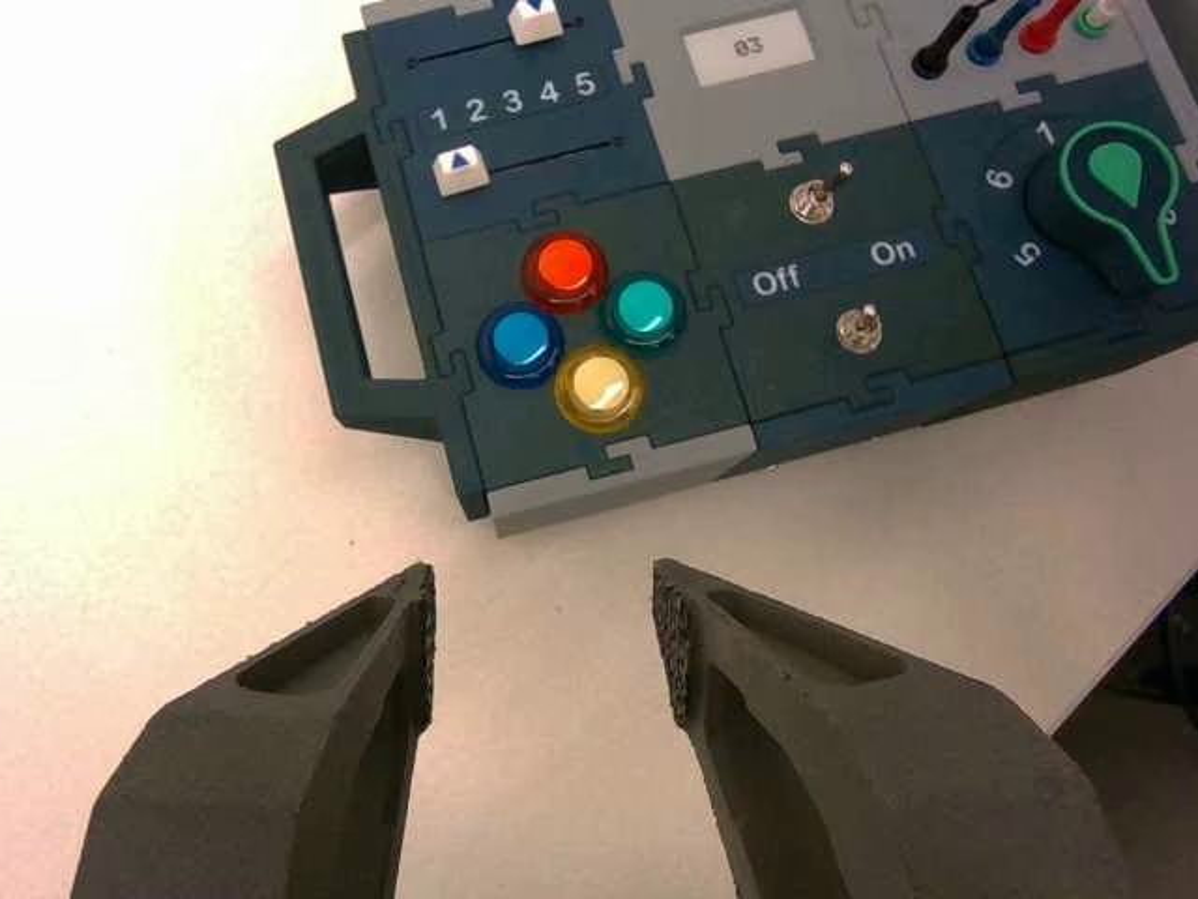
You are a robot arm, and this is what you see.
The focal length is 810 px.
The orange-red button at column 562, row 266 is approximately 3.2 cm in width.
